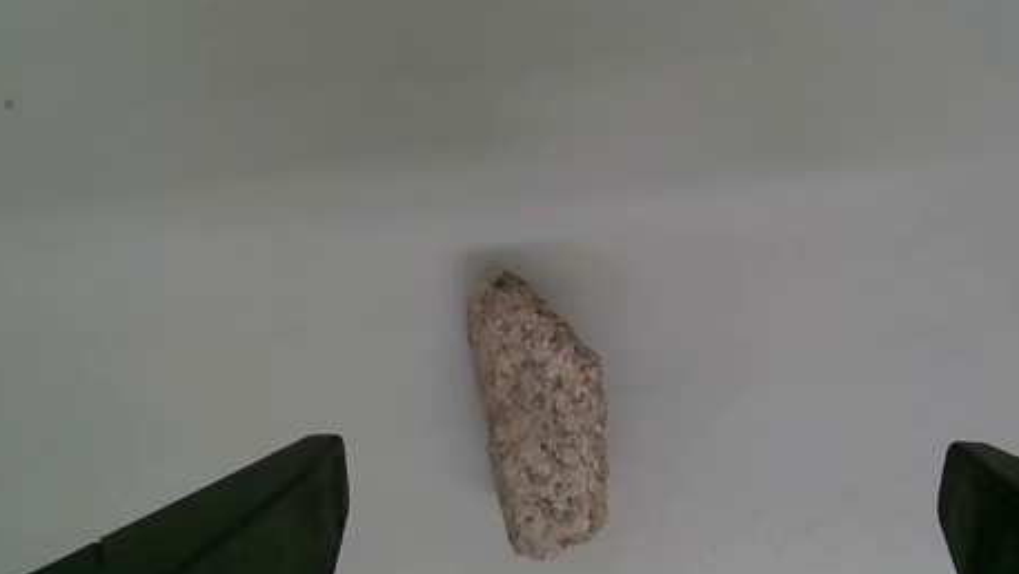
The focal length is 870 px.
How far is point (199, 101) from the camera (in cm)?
23.2
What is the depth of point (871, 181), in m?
0.239
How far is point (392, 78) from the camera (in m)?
0.234
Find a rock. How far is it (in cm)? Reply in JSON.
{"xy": [539, 379], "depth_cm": 20.9}
